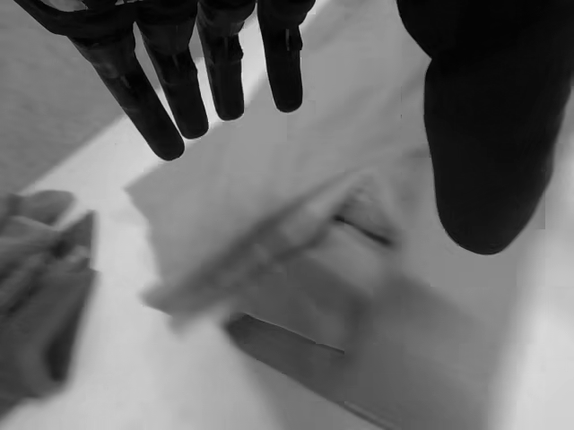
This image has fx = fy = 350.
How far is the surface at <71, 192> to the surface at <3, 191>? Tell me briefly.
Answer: approx 0.157 m
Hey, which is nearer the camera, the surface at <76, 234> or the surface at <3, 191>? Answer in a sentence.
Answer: The surface at <76, 234> sits closer.
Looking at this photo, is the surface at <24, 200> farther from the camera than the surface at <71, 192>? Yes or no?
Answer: No
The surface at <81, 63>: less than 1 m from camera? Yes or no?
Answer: Yes
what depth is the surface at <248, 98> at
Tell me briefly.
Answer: About 0.537 m from the camera.
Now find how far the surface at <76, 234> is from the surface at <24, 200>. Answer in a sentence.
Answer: I'd say 0.091 m.
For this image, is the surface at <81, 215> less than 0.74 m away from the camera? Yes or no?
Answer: Yes
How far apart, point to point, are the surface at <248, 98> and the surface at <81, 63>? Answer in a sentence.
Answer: That's roughly 0.313 m.
